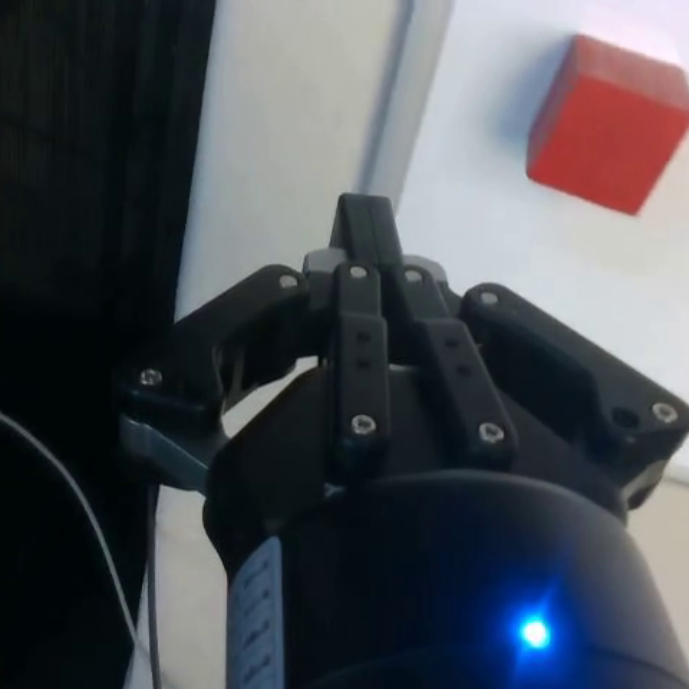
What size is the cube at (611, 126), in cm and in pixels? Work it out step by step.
True size ~ 6.9 cm
Opposite edges: (579, 196), (644, 55)
Size in pixels = sqrt((644 - 579)**2 + (196 - 55)**2) = 155 px
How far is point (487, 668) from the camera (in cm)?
9.7
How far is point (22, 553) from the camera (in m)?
1.148
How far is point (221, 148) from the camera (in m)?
0.475
